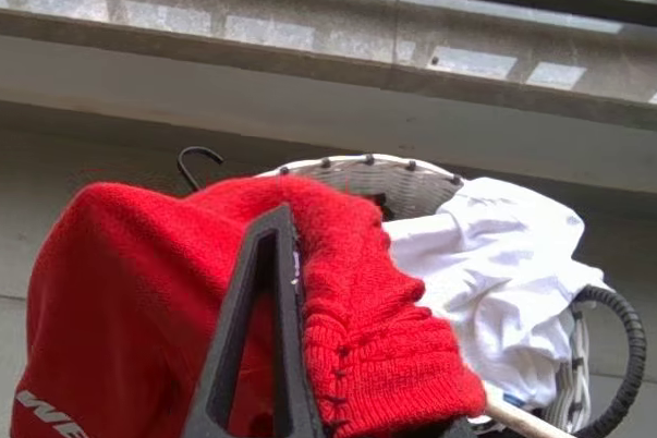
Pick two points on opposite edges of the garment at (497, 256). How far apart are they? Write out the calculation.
Actual span ≈ 15.8 cm
Endpoints: (452, 198), (570, 351)
Span in the image = √((570 - 452)² + (351 - 198)²) = 193 px
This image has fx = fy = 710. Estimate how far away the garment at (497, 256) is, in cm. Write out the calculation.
Depth = focal length × actual span / span in the image = 710 × 15.8 / 193 = 58.1 cm
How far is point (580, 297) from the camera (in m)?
0.57
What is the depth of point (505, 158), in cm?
92.0
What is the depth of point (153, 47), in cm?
77.9
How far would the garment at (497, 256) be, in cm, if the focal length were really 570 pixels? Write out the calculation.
Depth = focal length × actual span / span in the image = 570 × 15.8 / 193 = 46.7 cm
